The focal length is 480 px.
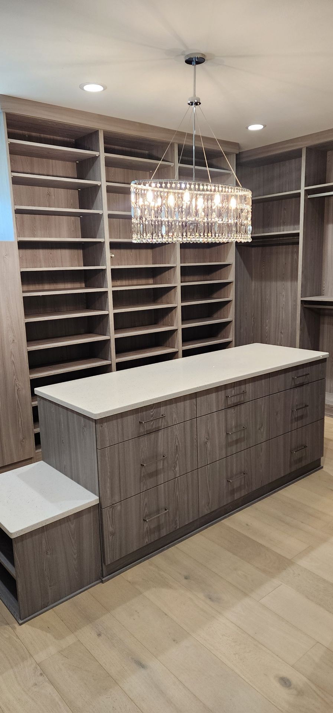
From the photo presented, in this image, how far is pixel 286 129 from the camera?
3.97m

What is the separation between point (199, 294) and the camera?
199 inches

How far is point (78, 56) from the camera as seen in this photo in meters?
2.51

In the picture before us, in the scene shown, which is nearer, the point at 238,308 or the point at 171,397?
the point at 171,397

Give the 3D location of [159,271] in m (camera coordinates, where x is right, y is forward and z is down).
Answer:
(-0.07, 4.53, -0.81)

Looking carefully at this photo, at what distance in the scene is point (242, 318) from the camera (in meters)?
5.42

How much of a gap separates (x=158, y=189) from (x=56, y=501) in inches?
65.2

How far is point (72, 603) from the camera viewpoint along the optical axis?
2.12 metres

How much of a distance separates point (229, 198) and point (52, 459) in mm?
1735

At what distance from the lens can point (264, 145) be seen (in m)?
4.51

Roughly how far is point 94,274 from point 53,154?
0.96m

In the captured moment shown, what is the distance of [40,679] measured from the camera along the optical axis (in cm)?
173

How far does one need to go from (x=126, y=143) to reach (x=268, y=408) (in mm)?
2633

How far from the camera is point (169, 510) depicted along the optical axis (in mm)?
2424

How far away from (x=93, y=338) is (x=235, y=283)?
2030 millimetres

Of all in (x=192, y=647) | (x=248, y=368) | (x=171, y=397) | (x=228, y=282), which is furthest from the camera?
(x=228, y=282)

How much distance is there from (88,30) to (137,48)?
297mm

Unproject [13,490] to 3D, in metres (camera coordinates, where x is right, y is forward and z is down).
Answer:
(-0.72, 2.25, 0.64)

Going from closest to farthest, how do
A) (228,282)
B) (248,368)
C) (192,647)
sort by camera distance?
1. (192,647)
2. (248,368)
3. (228,282)

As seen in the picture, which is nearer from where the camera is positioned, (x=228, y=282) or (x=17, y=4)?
(x=17, y=4)

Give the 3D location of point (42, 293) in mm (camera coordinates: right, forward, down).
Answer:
(-903, 3461, -455)

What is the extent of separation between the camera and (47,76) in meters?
2.77
